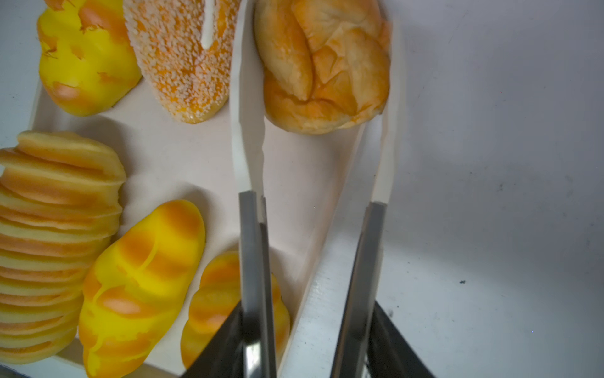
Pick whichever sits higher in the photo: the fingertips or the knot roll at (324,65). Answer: the knot roll at (324,65)
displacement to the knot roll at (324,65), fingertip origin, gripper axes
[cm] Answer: right 0.9, up 9.2, forward 5.7
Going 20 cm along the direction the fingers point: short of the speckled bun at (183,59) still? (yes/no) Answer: no
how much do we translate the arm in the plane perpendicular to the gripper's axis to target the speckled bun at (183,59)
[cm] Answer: left 6.7, up 9.5
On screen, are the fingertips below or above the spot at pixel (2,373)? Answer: above
